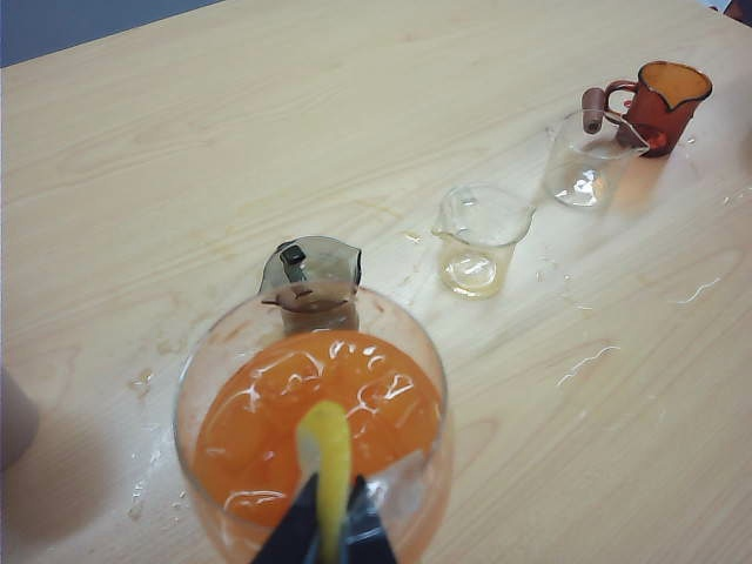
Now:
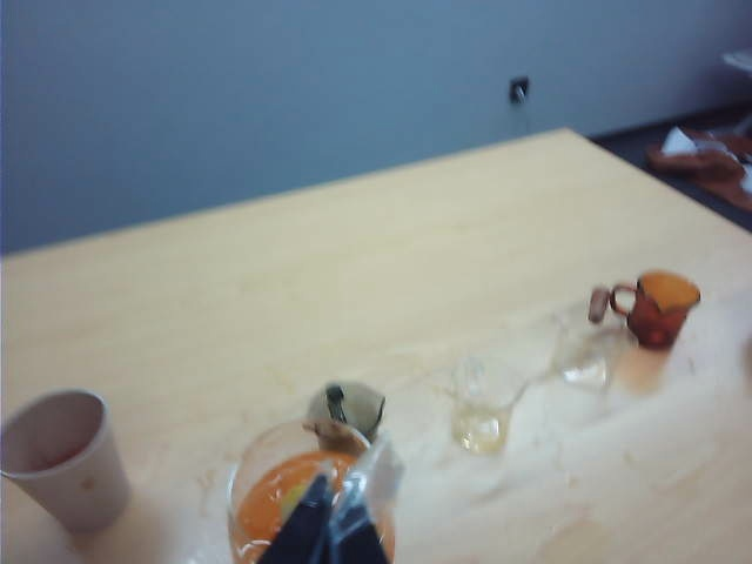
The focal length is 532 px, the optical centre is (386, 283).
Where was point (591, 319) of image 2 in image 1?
[587, 127]
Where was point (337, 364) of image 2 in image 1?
[284, 220]
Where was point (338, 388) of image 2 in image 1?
[298, 248]
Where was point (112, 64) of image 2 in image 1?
out of view
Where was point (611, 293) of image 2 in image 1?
[606, 94]
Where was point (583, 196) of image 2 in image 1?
out of view
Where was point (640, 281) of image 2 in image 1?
[642, 75]
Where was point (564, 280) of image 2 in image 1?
[540, 88]
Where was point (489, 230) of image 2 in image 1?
[442, 38]
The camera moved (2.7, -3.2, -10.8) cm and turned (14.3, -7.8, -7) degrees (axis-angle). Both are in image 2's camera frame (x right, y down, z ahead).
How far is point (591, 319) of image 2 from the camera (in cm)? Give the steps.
Same point in image 1: (587, 127)
Lens distortion: small
Without the rotation = (587, 127) rotated by (-14.3, 7.8, 7) degrees = (676, 289)
Parallax in x = 676 - 591 = 85 px
Pixels from centre = 676 - 386 = 290 px
Depth = (focal length × move right - pixels from centre × move ahead) / parallax = (532 × 2.7 - 290 × (-10.8)) / 85 = (1436.4 - (-3132)) / 85 = 4568.4 / 85 = 53.7 cm
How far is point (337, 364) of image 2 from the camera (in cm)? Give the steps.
Same point in image 1: (284, 220)
Lens distortion: small
Without the rotation = (284, 220) rotated by (-14.3, 7.8, 7) degrees = (358, 346)
Parallax in x = 358 - 337 = 21 px
Pixels from centre = 358 - 386 = -28 px
Depth = (focal length × move right - pixels from centre × move ahead) / parallax = (532 × 2.7 - (-28) × (-10.8)) / 21 = (1436.4 - 302.4) / 21 = 1134 / 21 = 54.0 cm
